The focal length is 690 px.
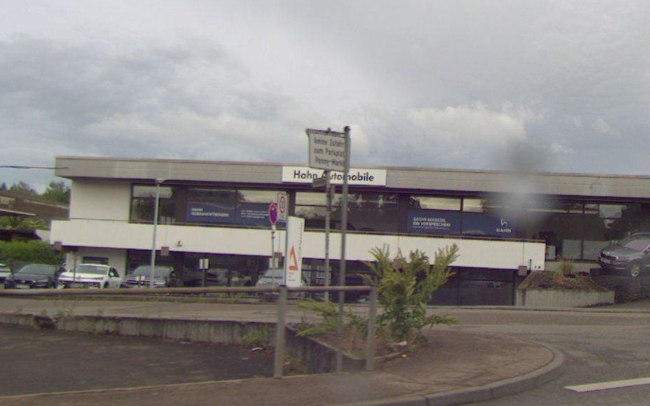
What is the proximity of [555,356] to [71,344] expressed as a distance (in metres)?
8.04

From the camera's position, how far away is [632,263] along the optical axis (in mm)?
28777

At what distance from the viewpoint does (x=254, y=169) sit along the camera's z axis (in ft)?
117

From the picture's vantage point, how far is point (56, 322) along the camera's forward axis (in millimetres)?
14102

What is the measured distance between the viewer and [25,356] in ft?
35.1

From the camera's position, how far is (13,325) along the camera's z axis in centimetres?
1388

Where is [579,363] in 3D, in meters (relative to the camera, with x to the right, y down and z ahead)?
(3.06, 1.85, 8.12)

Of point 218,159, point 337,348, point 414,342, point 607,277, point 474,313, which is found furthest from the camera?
point 218,159

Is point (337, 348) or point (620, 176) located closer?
point (337, 348)

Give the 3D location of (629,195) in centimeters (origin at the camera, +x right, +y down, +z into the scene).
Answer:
(1502, -36, 3338)

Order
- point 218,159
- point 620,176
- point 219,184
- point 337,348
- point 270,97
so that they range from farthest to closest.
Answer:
point 219,184, point 218,159, point 620,176, point 270,97, point 337,348

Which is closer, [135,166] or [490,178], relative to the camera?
[490,178]

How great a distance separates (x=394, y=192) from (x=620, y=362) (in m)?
32.8

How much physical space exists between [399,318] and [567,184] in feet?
81.7

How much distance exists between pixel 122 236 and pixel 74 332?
24.4 m

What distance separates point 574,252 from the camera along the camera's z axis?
33.8 metres

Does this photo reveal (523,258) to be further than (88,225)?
No

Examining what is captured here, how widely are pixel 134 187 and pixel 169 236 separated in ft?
16.3

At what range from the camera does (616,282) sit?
28.6 m

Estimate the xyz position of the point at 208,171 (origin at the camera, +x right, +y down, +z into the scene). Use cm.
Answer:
(-591, -150, 3609)

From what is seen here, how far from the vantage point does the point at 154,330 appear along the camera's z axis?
13245 mm

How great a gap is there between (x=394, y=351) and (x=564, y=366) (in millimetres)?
1992

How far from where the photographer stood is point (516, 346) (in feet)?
28.3
